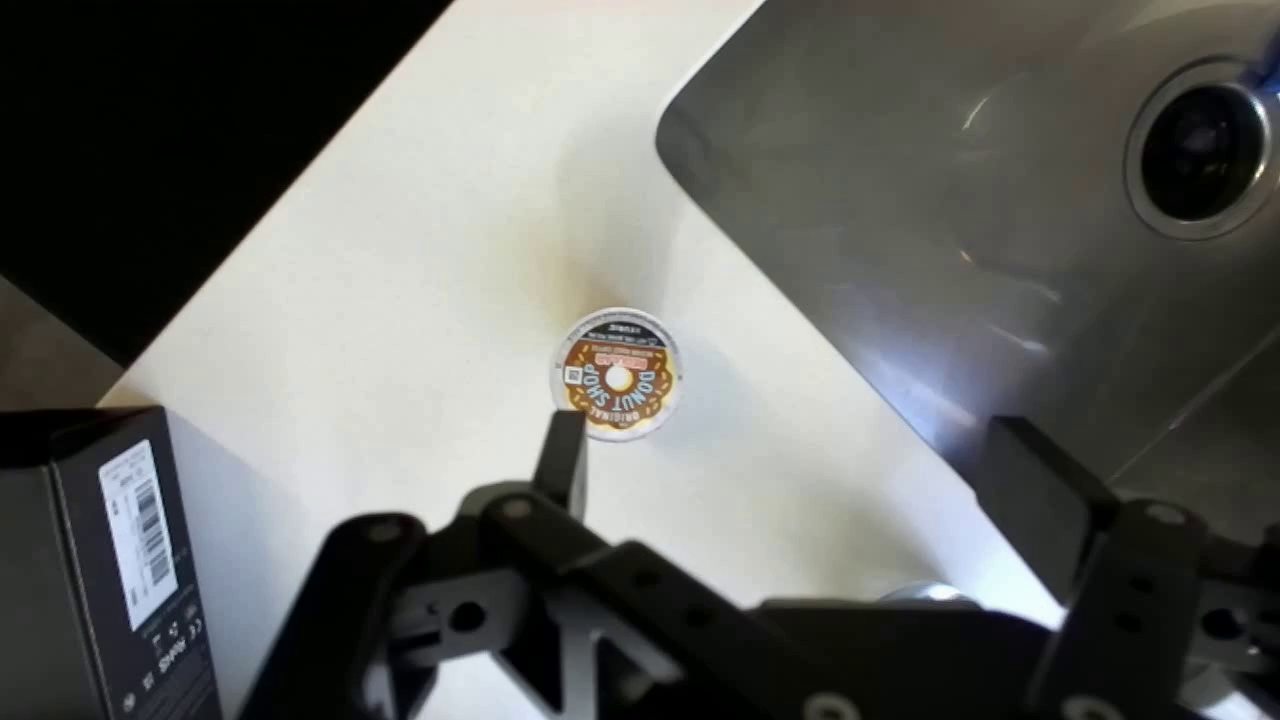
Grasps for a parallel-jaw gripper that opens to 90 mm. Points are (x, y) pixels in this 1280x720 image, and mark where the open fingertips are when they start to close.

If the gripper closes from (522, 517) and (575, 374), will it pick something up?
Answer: No

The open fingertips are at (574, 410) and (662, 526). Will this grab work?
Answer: No

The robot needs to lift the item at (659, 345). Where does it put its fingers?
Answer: [[526, 370], [698, 339]]

